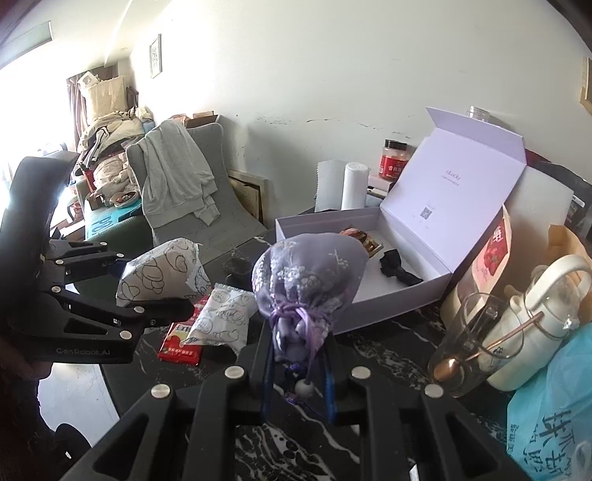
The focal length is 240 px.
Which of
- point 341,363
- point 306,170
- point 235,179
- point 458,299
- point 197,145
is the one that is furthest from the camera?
point 235,179

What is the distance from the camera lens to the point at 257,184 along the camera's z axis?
1098 mm

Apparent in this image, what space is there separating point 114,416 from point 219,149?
105.6 cm

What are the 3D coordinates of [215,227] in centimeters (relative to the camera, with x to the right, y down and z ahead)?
(-34.3, -6.1, 100.3)

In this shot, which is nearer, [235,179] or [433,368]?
[433,368]

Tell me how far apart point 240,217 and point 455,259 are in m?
0.92

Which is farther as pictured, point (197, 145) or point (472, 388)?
point (197, 145)

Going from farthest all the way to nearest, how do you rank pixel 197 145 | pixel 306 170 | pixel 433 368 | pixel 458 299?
pixel 197 145
pixel 306 170
pixel 458 299
pixel 433 368

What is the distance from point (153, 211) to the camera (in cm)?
82.8

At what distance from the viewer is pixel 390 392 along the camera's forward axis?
60mm

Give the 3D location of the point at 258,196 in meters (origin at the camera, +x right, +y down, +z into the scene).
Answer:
(-0.173, -0.208, 1.116)

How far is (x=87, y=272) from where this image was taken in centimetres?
14.5

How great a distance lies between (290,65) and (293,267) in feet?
2.91

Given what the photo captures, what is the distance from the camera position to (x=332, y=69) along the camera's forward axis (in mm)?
622

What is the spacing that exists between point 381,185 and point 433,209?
26.6 centimetres

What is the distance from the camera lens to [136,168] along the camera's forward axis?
0.77 meters

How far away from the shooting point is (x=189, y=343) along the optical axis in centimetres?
27.1

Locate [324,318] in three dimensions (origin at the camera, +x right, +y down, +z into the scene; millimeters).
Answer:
(11, 31, 94)

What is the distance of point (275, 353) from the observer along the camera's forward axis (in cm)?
9.1

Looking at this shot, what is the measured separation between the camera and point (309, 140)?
81.2 cm

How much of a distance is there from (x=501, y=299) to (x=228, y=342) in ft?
1.07

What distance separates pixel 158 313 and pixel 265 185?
0.98 meters

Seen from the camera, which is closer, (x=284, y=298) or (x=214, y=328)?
(x=284, y=298)
